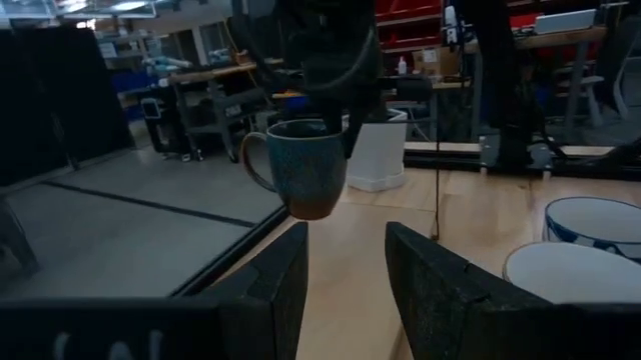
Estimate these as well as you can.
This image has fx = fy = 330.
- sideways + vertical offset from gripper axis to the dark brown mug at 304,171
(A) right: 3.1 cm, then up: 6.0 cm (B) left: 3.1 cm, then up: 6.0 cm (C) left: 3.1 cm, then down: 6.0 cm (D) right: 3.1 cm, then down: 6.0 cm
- (C) left: 3.1 cm, then down: 6.0 cm
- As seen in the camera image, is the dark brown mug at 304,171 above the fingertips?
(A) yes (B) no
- (A) yes
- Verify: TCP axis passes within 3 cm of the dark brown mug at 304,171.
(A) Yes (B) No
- (B) No
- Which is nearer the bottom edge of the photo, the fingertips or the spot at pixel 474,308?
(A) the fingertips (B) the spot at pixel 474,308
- (B) the spot at pixel 474,308
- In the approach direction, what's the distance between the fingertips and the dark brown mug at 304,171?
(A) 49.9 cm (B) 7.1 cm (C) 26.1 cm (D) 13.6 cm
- (C) 26.1 cm
